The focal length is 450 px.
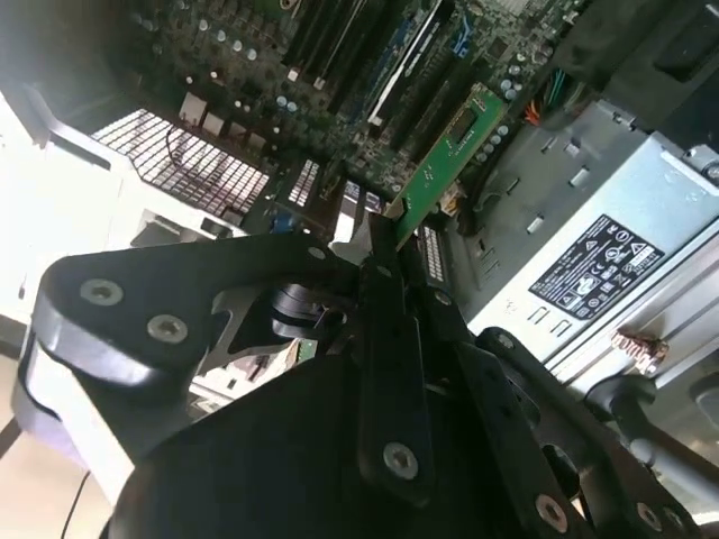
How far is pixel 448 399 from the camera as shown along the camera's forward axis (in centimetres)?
9.3

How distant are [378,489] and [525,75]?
36.1 cm

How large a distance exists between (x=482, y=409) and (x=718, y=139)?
9.02 inches

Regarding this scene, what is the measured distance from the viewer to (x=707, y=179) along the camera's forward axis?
0.236m

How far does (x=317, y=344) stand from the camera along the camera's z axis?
0.373 ft

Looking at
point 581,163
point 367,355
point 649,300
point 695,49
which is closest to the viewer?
point 367,355

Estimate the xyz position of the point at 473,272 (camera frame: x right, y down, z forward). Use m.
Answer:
(0.086, 0.005, 0.331)

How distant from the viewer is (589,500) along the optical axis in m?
0.091

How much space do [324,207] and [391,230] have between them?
18.7 cm

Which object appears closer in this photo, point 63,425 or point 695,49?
point 63,425

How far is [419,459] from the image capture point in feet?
0.221

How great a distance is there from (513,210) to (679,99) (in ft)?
0.401

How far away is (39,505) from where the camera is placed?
154.1cm

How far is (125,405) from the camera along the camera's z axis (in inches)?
2.77

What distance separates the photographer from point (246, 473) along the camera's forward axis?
6.1 cm

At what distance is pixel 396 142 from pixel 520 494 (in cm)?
34.6

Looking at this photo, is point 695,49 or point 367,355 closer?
point 367,355

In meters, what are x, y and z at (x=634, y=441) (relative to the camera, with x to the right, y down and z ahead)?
(0.317, 0.202, 0.505)

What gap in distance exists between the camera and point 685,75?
0.219 metres

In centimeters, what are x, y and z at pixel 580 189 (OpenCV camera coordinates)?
(13.1, -4.5, 26.1)

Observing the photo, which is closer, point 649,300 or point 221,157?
point 221,157

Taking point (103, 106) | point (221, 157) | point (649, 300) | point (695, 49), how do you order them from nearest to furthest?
point (695, 49)
point (103, 106)
point (221, 157)
point (649, 300)
